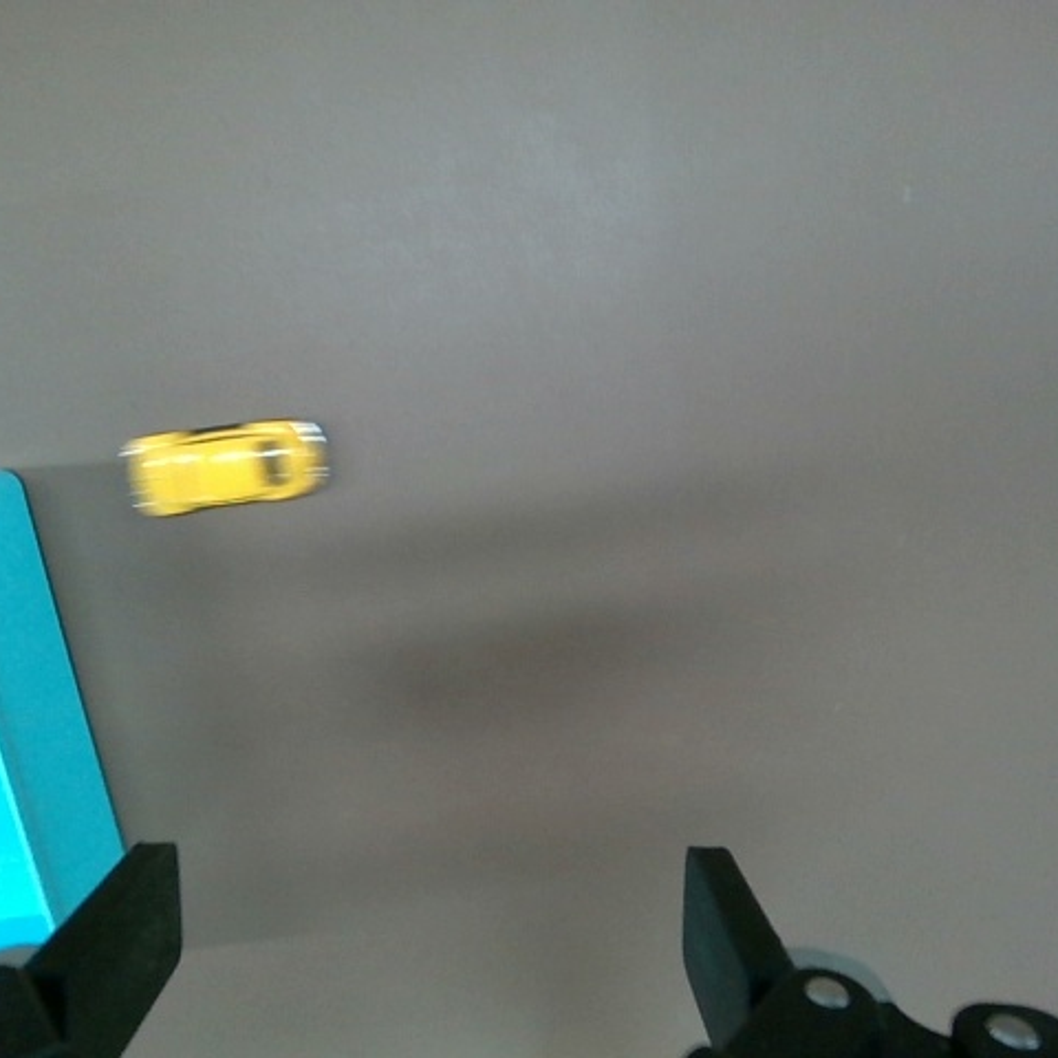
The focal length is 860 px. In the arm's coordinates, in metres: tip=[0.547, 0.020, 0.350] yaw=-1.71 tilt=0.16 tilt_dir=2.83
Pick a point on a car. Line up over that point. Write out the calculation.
Car: at (223, 463)
Going straight down, the gripper lands at: (488, 494)
Error right in the picture ≈ -0.150 m
Error up in the picture ≈ 0.024 m
Picture right, in the arm's axes = (cos(yaw), sin(yaw)) = (cos(-1.71), sin(-1.71)) = (-0.139, -0.990)
Picture up, in the arm's axes = (-sin(yaw), cos(yaw)) = (0.990, -0.139)
Move = error right * picture right + error up * picture up = -0.150 * (-0.139, -0.990) + 0.024 * (0.990, -0.139) = (0.045, 0.145) m
Target = tip + move = (0.547, 0.020) + (0.045, 0.145) = (0.592, 0.165) m
Distance to move = sqrt(0.045^2 + 0.145^2) = 0.152 m
Already lined up (within 0.02 m)? 0.152 >= 0.02, so no
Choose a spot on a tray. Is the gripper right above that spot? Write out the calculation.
Tray: at (45, 664)
Going straight down, the gripper lands at: (488, 494)
Error right in the picture ≈ -0.264 m
Error up in the picture ≈ -0.091 m
Picture right, in the arm's axes = (cos(yaw), sin(yaw)) = (cos(-1.71), sin(-1.71)) = (-0.139, -0.990)
Picture up, in the arm's axes = (-sin(yaw), cos(yaw)) = (0.990, -0.139)
Move = error right * picture right + error up * picture up = -0.264 * (-0.139, -0.990) + (-0.091) * (0.990, -0.139) = (-0.053, 0.274) m
Target = tip + move = (0.547, 0.020) + (-0.053, 0.274) = (0.494, 0.294) m
Distance to move = sqrt((-0.053)^2 + 0.274^2) = 0.279 m
Lined up (within 0.02 m)? 0.279 >= 0.02, so no
